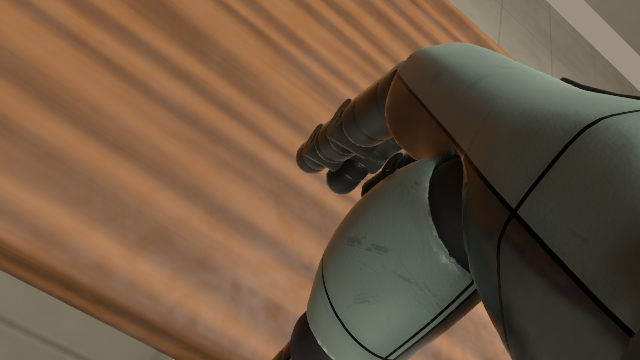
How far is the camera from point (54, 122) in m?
0.37

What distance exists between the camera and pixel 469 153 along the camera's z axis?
0.282ft

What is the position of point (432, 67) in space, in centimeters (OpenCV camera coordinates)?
(2.6, -2.6, 11.7)

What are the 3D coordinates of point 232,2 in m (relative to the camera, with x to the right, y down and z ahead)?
(-0.091, -0.185, 0.533)

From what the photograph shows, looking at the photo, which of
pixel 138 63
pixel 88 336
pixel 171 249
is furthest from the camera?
pixel 88 336

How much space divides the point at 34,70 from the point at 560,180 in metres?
0.40

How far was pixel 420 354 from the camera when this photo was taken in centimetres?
46.8

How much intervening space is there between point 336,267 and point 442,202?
25mm

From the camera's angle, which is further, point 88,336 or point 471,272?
point 88,336

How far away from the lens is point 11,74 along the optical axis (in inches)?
14.45

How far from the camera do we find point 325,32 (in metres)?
0.60

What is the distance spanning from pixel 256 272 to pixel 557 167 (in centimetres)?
35.8

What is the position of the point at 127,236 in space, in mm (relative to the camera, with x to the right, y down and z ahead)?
(-137, 40, 363)

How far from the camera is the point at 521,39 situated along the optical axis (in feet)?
9.76

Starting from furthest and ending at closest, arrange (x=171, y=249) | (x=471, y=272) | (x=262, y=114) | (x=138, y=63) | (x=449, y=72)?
(x=262, y=114) > (x=138, y=63) > (x=171, y=249) > (x=449, y=72) > (x=471, y=272)

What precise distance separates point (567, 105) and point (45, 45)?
41.1cm

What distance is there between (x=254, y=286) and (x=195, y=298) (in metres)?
0.05

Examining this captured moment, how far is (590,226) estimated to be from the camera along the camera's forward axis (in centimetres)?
6.1

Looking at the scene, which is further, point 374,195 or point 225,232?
point 225,232

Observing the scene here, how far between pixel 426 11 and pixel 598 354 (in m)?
0.77

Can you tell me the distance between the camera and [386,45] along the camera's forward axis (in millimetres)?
663

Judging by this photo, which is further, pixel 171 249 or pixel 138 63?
pixel 138 63

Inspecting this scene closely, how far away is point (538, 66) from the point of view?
2.94m
